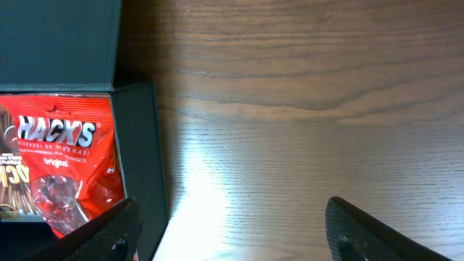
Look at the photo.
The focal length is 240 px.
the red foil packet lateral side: Left.
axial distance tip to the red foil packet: 12 centimeters.
